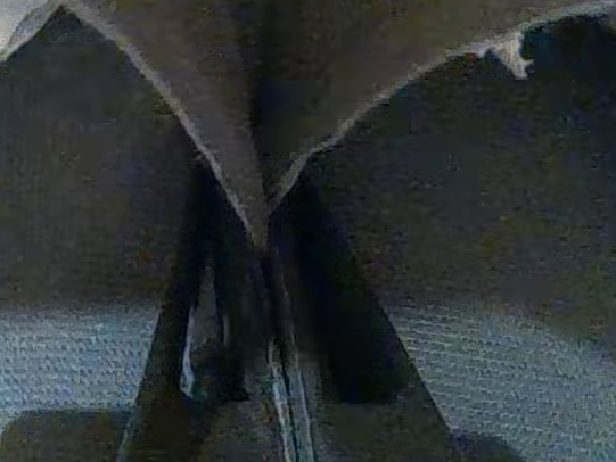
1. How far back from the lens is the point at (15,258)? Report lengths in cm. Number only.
13.0
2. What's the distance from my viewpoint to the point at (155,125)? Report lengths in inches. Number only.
5.4
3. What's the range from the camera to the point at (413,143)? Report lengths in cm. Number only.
14.0
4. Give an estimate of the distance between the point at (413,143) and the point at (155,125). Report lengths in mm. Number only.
48
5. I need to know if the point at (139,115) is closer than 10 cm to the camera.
Nope.
